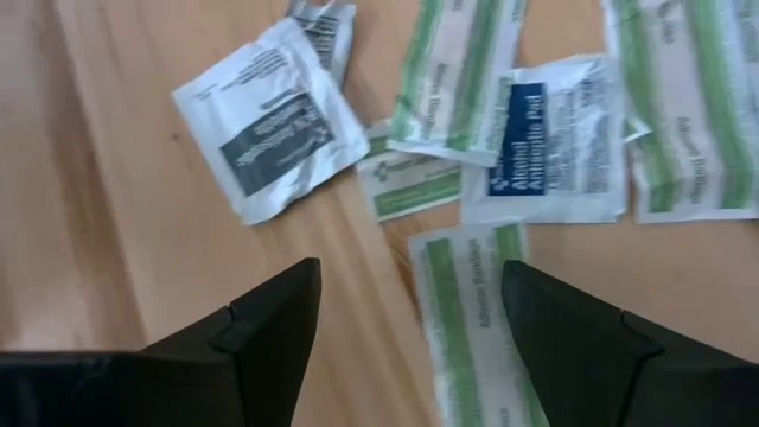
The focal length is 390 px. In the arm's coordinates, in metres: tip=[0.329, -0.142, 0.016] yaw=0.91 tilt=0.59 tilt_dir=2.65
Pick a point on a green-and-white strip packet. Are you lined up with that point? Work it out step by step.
Green-and-white strip packet: pixel (486, 395)
Going straight down, the gripper lands at: (419, 286)
Offset right in the image ≈ 0.019 m
Offset up in the image ≈ -0.033 m
Image right, in the arm's axes = (cos(yaw), sin(yaw)) = (cos(0.91), sin(0.91)) = (0.614, 0.790)
Image up, in the arm's axes = (-sin(yaw), cos(yaw)) = (-0.790, 0.614)
Move = offset right * image right + offset up * image up = 0.019 * (0.614, 0.790) + (-0.033) * (-0.790, 0.614) = (0.038, -0.005) m
Goal = tip + move = (0.329, -0.142) + (0.038, -0.005) = (0.367, -0.147) m
Length of the move = sqrt(0.038^2 + (-0.005)^2) = 0.038 m
Lined up (within 0.02 m)? 0.038 >= 0.02, so no
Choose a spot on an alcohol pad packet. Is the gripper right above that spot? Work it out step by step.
Alcohol pad packet: pixel (557, 179)
Going straight down, the gripper lands at: (419, 286)
Offset right in the image ≈ 0.045 m
Offset up in the image ≈ 0.032 m
Image right, in the arm's axes = (cos(yaw), sin(yaw)) = (cos(0.91), sin(0.91)) = (0.614, 0.790)
Image up, in the arm's axes = (-sin(yaw), cos(yaw)) = (-0.790, 0.614)
Move = offset right * image right + offset up * image up = 0.045 * (0.614, 0.790) + 0.032 * (-0.790, 0.614) = (0.002, 0.055) m
Goal = tip + move = (0.329, -0.142) + (0.002, 0.055) = (0.331, -0.087) m
Length of the move = sqrt(0.002^2 + 0.055^2) = 0.055 m
Lined up (within 0.02 m)? 0.055 >= 0.02, so no
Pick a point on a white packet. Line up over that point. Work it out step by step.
White packet: pixel (275, 126)
Going straight down, the gripper lands at: (419, 286)
Offset right in the image ≈ -0.048 m
Offset up in the image ≈ 0.054 m
Image right, in the arm's axes = (cos(yaw), sin(yaw)) = (cos(0.91), sin(0.91)) = (0.614, 0.790)
Image up, in the arm's axes = (-sin(yaw), cos(yaw)) = (-0.790, 0.614)
Move = offset right * image right + offset up * image up = -0.048 * (0.614, 0.790) + 0.054 * (-0.790, 0.614) = (-0.072, -0.005) m
Goal = tip + move = (0.329, -0.142) + (-0.072, -0.005) = (0.257, -0.147) m
Length of the move = sqrt((-0.072)^2 + (-0.005)^2) = 0.072 m
Lined up already (within 0.02 m)? 0.072 >= 0.02, so no
